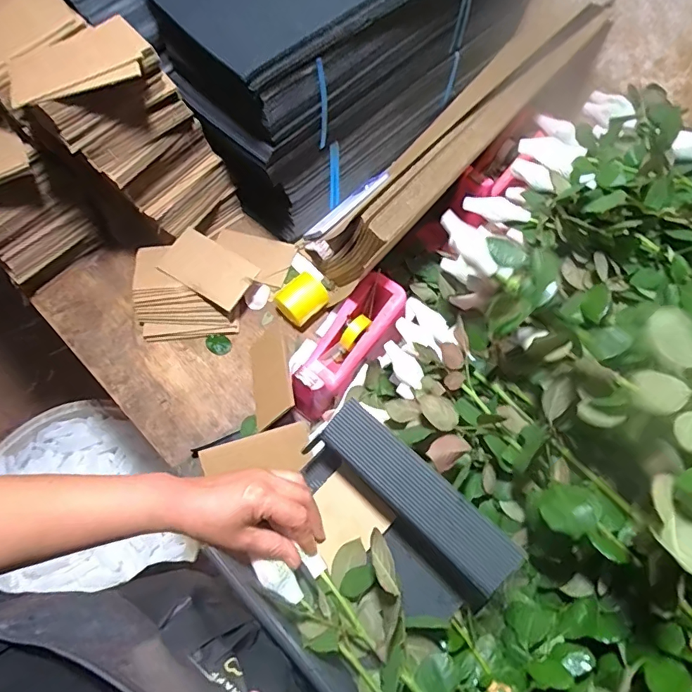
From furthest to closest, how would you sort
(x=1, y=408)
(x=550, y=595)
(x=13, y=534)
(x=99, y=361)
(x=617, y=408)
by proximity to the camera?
(x=1, y=408) → (x=99, y=361) → (x=550, y=595) → (x=617, y=408) → (x=13, y=534)

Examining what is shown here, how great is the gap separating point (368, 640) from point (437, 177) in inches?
20.30

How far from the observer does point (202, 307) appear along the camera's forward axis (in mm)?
732

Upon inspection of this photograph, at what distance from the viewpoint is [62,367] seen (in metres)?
1.678

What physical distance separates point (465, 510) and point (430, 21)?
63.6cm

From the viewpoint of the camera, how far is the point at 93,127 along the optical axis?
0.582m

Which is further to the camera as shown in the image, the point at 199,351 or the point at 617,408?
the point at 199,351

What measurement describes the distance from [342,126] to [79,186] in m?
0.408

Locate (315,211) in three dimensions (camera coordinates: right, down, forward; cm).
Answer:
(-5.0, -22.0, 77.6)

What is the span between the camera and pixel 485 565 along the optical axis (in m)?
0.421

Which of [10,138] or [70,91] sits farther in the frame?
[10,138]

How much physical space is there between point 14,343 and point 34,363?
4.47 inches

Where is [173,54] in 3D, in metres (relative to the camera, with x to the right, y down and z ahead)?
(-0.254, -0.429, 0.701)

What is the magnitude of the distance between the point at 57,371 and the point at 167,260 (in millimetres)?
1209

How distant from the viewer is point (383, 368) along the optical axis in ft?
2.249

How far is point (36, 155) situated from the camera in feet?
2.161

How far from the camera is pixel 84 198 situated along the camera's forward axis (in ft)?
2.439

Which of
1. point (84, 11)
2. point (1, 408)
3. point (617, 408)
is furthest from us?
point (1, 408)

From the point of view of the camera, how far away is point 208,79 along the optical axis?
0.782 metres

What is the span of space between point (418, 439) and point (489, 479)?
0.097 meters

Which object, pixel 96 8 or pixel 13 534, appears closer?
pixel 13 534

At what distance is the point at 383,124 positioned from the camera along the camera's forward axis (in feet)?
2.472

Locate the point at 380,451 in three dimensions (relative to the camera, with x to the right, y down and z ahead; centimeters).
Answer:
(3.4, 10.4, 46.9)
